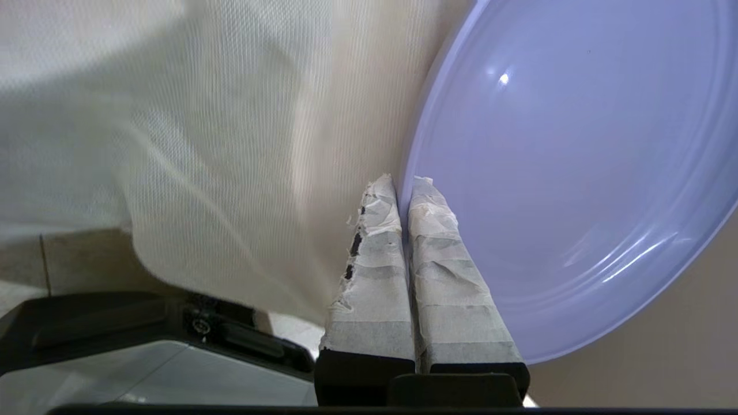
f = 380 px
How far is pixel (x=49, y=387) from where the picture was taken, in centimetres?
36.5 cm
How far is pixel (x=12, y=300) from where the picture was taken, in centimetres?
53.5 cm
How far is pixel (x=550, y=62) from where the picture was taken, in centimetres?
14.8 cm
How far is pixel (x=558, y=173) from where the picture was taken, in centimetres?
17.9 cm
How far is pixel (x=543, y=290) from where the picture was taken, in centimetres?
20.2 cm
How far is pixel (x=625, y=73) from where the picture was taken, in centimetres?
16.4 cm
